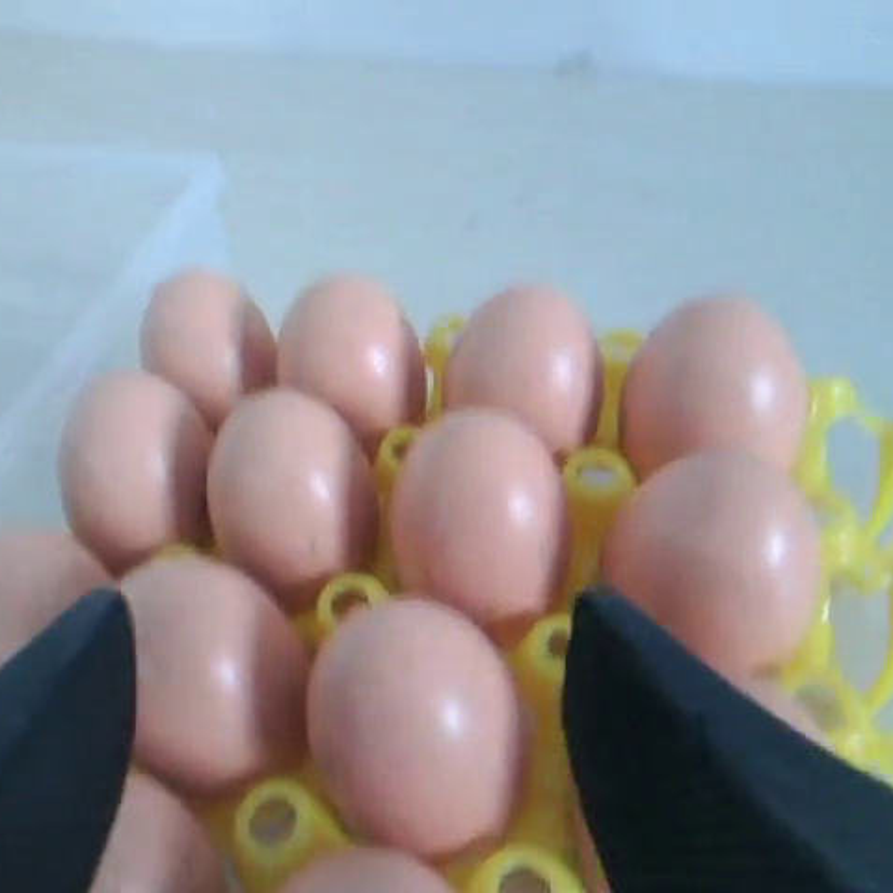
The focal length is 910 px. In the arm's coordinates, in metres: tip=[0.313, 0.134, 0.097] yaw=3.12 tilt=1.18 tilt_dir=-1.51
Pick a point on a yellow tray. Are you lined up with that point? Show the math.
Yellow tray: at (877, 559)
Going straight down, the gripper lands at: (414, 855)
Gap right in the image ~ 0.112 m
Gap up in the image ~ 0.071 m
Image right, in the arm's axes = (cos(yaw), sin(yaw)) = (cos(3.12), sin(3.12)) = (-1.000, 0.022)
Image up, in the arm's axes = (-sin(yaw), cos(yaw)) = (-0.022, -1.000)
Move = gap right * image right + gap up * image up = 0.112 * (-1.000, 0.022) + 0.071 * (-0.022, -1.000) = (-0.114, -0.069) m
Target = tip + move = (0.313, 0.134) + (-0.114, -0.069) = (0.199, 0.065) m
Distance to move = sqrt((-0.114)**2 + (-0.069)**2) = 0.133 m
Lined up (within 0.02 m)? 0.133 >= 0.02, so no
